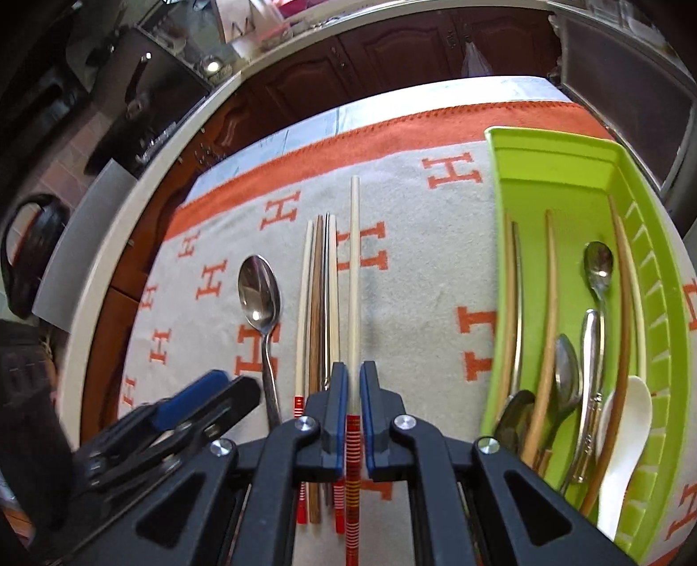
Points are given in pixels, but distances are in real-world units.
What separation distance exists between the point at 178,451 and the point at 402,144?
0.30m

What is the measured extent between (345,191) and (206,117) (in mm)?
609

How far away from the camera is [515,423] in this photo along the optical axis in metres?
0.09

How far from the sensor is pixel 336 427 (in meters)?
0.07

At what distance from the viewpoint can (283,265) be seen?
0.23 m

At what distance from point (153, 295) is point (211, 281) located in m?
0.16

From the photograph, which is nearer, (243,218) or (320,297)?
(320,297)

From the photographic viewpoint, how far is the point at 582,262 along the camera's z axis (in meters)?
0.13

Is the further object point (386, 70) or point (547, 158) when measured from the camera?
point (386, 70)

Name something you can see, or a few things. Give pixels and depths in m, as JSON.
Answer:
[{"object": "lime-green utensil tray", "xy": [551, 140], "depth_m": 0.134}, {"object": "spoon", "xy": [258, 295], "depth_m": 0.207}]

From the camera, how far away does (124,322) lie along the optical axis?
14.32 inches

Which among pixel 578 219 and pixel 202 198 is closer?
pixel 578 219

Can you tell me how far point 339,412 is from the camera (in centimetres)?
8.4

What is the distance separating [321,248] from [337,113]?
0.863ft

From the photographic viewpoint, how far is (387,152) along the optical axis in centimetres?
25.1

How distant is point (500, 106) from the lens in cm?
22.6

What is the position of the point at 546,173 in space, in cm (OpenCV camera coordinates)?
(15.2, -8.8, 15.7)

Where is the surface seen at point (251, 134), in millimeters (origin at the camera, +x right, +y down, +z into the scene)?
(-318, -491, 758)
